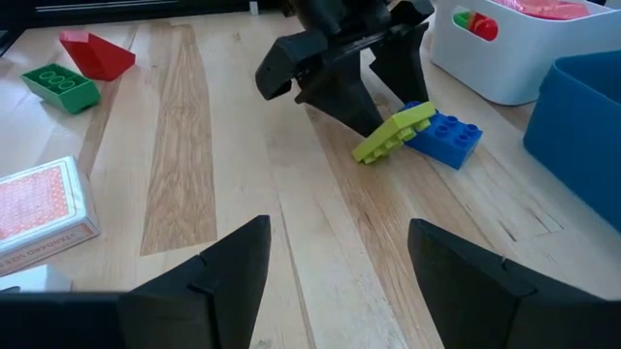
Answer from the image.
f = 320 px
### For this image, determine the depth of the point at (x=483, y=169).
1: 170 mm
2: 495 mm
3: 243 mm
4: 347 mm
3

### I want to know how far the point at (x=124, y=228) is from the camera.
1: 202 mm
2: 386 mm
1

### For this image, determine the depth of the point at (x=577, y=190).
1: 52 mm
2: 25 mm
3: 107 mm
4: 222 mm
4

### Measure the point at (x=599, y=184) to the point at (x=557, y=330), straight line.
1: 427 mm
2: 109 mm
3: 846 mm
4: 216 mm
4

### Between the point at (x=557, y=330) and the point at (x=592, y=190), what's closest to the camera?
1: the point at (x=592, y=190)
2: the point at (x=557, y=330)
2

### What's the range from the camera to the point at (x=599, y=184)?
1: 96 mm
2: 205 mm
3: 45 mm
2

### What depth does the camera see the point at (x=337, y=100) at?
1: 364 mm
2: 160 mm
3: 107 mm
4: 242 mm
4

